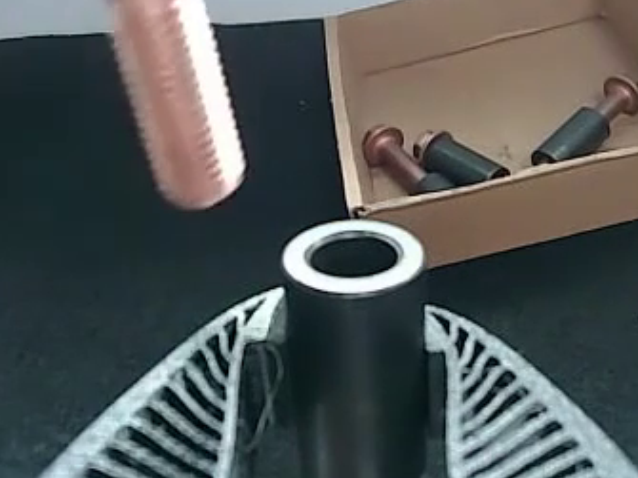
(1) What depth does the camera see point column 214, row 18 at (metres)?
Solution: Around 0.534 metres
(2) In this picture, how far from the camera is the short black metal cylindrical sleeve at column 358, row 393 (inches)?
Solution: Around 4.5 inches
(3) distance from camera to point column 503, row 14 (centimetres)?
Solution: Around 43.0 centimetres
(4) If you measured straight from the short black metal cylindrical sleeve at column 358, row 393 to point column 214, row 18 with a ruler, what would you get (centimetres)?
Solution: Around 45.4 centimetres
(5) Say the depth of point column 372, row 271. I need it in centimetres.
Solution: Around 12.2 centimetres
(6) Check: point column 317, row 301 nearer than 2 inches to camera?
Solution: No
